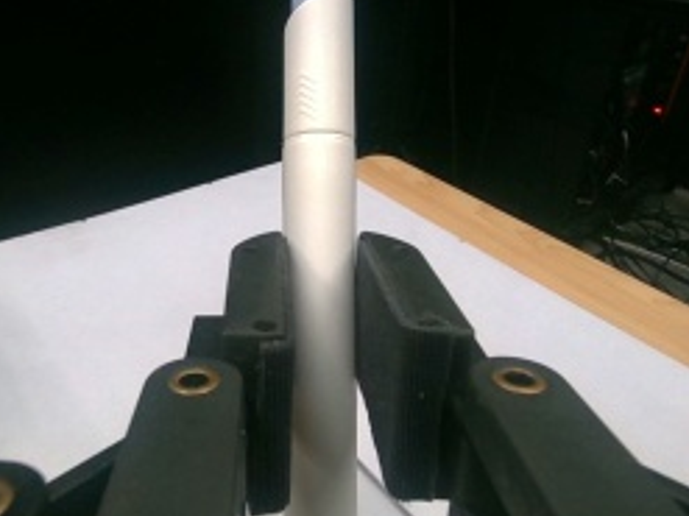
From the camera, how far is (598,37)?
4.962 feet

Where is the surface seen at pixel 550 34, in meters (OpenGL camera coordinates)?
(0.482, 0.529, -1.504)

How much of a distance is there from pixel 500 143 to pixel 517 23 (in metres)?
0.296

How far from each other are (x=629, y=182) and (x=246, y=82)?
4.705 ft

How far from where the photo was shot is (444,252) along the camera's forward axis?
498mm

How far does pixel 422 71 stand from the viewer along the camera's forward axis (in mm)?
1514

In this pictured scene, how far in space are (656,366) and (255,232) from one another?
29.4 centimetres

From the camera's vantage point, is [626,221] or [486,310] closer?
[486,310]

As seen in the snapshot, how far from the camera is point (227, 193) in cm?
54.7

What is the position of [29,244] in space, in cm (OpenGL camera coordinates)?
(-25.0, 1.1, -45.1)

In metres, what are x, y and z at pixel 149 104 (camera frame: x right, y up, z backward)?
(-0.284, 0.224, -0.848)

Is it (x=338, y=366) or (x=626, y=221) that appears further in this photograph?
(x=626, y=221)

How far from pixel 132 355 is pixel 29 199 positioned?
50.1 cm

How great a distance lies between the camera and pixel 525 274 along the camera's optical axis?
51.0 centimetres

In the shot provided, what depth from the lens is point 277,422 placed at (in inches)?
2.93

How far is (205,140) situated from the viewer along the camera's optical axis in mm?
949

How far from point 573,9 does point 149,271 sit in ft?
4.493

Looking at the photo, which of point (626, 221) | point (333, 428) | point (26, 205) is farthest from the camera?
point (626, 221)

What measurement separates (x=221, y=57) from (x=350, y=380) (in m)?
0.901

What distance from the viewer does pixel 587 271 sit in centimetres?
52.6

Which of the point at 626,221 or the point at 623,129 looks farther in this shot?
the point at 626,221

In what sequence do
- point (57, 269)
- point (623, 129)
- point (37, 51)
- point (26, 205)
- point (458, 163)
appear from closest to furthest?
point (57, 269)
point (37, 51)
point (26, 205)
point (458, 163)
point (623, 129)

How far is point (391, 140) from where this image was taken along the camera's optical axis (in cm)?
144.1
